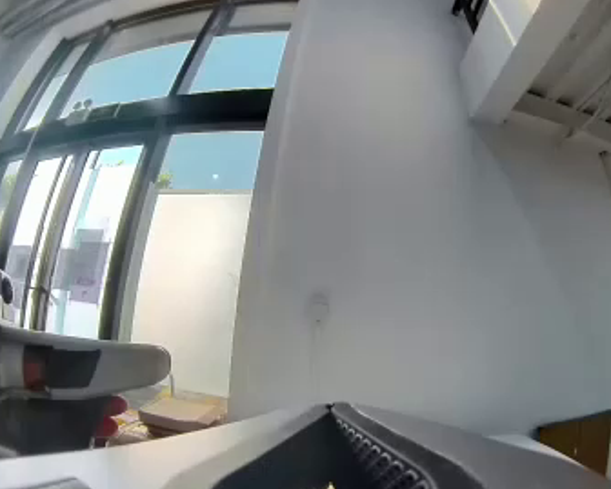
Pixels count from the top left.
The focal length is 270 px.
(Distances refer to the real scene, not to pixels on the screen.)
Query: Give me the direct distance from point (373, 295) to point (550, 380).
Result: roughly 3.3 ft
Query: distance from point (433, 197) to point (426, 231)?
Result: That's roughly 0.6 ft.
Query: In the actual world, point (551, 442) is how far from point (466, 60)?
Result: ~7.2 ft
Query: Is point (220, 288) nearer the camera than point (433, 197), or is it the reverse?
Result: Point (433, 197) sits closer.
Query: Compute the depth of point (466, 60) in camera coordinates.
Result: The camera is 4.5 ft from point (466, 60).
